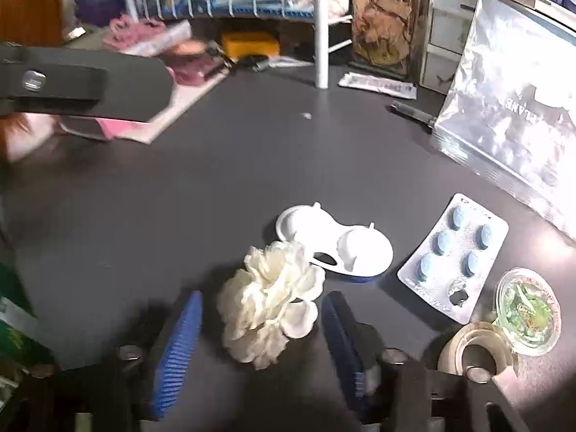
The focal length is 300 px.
<question>Which way along the image's horizontal axis does the tape roll need to go to meet the cream fabric flower? Reply with left or right.</question>
<answer>left</answer>
<question>Compared with 100 mm, is the cream fabric flower wider?</question>
<answer>Nope.</answer>
